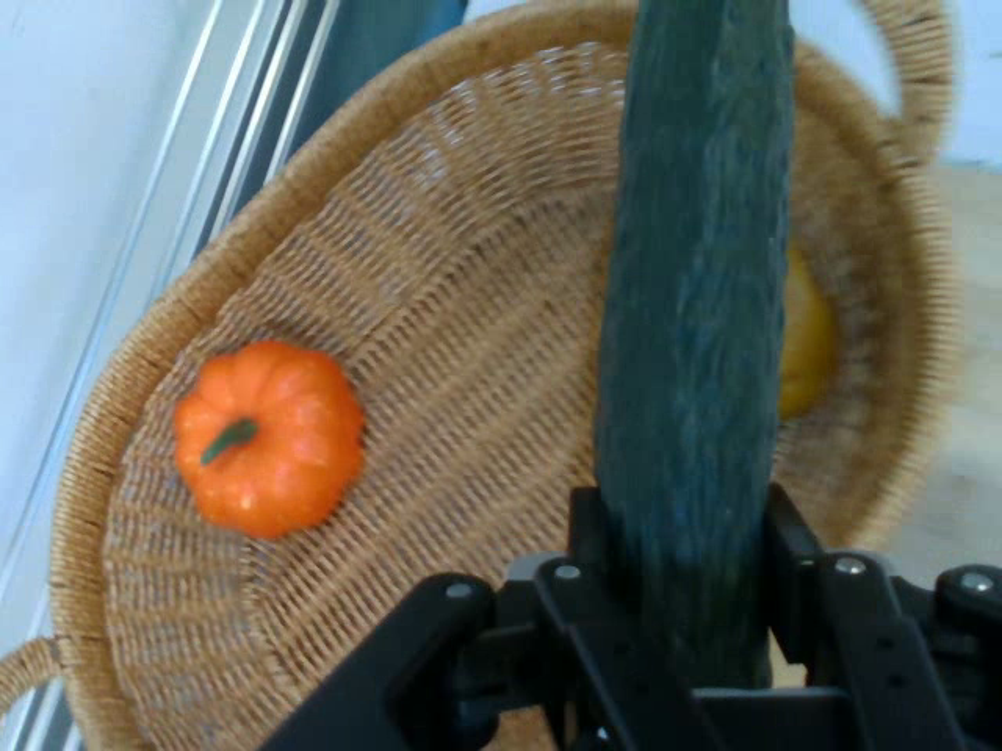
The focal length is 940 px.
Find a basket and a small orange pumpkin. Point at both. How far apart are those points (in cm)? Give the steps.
Basket: pixel (470, 188), depth ≈ 42.0 cm
Small orange pumpkin: pixel (266, 435), depth ≈ 38.1 cm
Offset across the image ≈ 13.4 cm
Depth offset = 42.0 - 38.1 = 3.9 cm
Total distance = sqrt(offset across the image^2 + depth offset^2) = sqrt(13.4^2 + 3.9^2) = 14.0 cm
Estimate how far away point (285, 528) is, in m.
0.39
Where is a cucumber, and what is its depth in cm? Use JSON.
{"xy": [695, 280], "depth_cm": 15.9}
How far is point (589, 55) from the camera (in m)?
0.38
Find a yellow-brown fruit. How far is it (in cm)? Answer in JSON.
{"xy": [807, 337], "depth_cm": 32.2}
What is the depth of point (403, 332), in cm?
42.8
